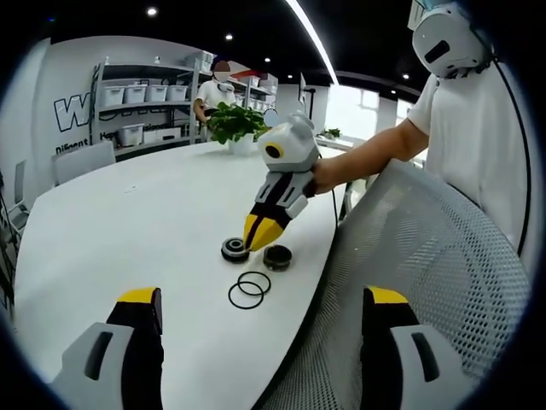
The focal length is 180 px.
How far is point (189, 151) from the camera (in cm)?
106.2
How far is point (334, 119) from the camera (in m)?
4.813
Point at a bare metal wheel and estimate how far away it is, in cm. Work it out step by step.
Location: (278, 255)
Endpoints: (263, 254), (290, 260)
Size in pixels = √((290 − 263)² + (260 − 254)²) = 28 px
Actual size ≈ 4.0 cm
Distance = focal length × actual size ÷ size in pixels = 180 × 4.0 ÷ 28 = 25.7 cm
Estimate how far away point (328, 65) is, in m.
3.323
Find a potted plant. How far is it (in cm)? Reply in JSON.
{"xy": [234, 122], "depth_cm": 87.8}
